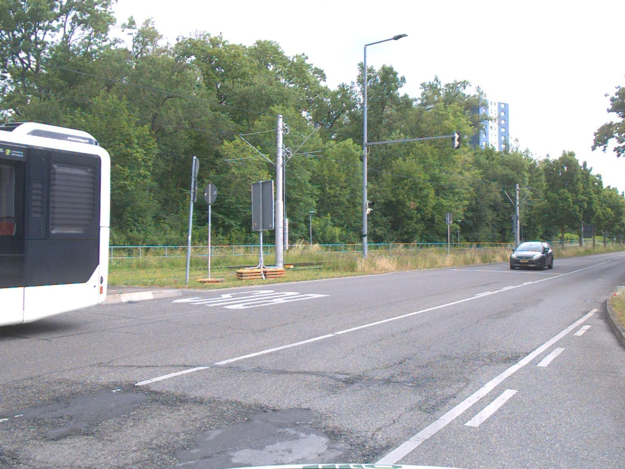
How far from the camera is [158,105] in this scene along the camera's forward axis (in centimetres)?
5635

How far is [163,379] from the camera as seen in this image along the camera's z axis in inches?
271

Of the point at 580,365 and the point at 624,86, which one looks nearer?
the point at 580,365

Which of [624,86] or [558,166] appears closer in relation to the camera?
[624,86]

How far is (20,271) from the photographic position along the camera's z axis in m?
9.14

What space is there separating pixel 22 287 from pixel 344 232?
174ft

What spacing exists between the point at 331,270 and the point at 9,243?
18720 millimetres

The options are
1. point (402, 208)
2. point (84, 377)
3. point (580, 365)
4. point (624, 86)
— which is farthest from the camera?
point (402, 208)

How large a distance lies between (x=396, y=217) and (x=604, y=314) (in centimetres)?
6460

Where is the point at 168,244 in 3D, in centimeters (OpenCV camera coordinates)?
(-1024, 70, 4509)

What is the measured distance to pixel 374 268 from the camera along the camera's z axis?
90.4 feet

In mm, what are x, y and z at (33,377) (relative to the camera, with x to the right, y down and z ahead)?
(-3117, 1523, 7098)

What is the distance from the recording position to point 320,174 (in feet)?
206

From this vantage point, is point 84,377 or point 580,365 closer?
point 84,377

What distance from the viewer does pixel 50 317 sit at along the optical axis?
9606 mm

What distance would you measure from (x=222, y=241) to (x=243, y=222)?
7032 millimetres

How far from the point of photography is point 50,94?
66651 mm

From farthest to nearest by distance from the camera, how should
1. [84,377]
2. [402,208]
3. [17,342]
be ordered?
[402,208] → [17,342] → [84,377]

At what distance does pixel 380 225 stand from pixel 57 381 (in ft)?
221

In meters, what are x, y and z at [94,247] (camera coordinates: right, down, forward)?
(-3.56, 0.20, 10.33)

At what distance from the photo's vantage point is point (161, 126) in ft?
199

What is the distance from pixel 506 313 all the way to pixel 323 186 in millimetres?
53445

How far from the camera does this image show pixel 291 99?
218 feet
